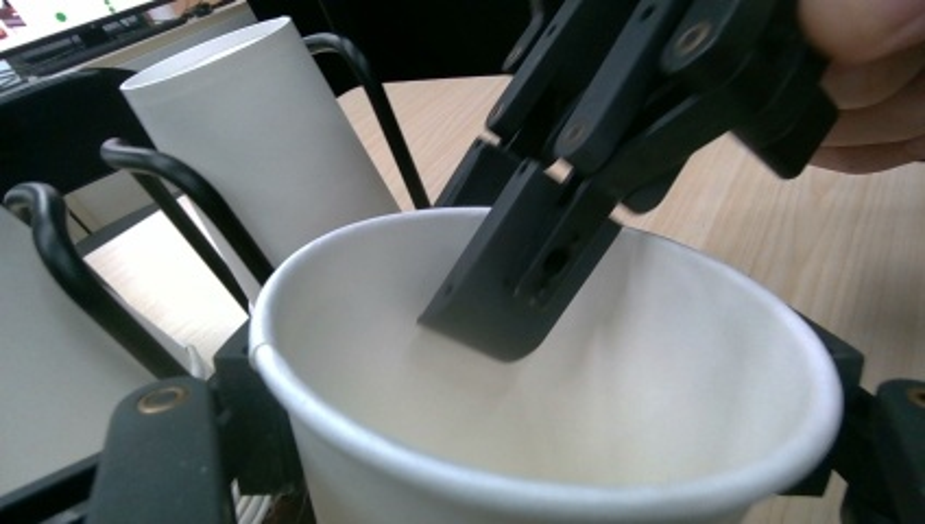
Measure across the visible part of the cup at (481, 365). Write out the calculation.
True size ≈ 7.5 cm
Opposite edges: (256, 365), (832, 365)
Size in pixels = 832 − 256 = 576 px
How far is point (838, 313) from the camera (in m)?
0.181
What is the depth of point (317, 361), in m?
0.082
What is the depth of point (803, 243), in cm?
21.3
